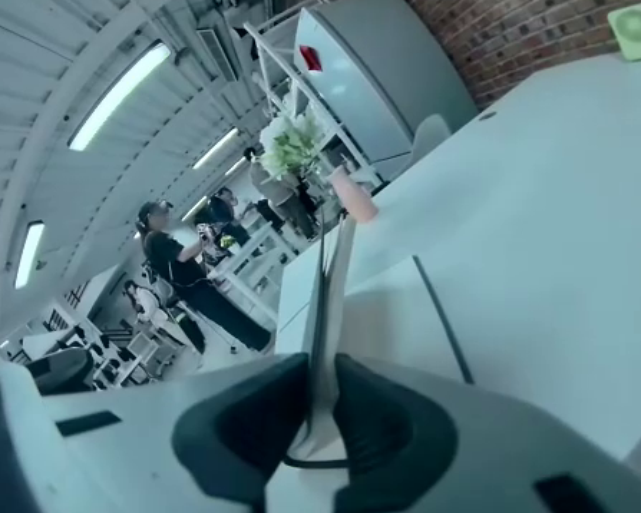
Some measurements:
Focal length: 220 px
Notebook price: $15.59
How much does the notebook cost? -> $15.59
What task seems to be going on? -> turning a page or opening a folder
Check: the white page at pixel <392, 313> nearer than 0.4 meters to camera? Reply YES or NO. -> YES
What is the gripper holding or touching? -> thin white sheets or a cover
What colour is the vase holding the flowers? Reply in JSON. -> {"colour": "pink"}
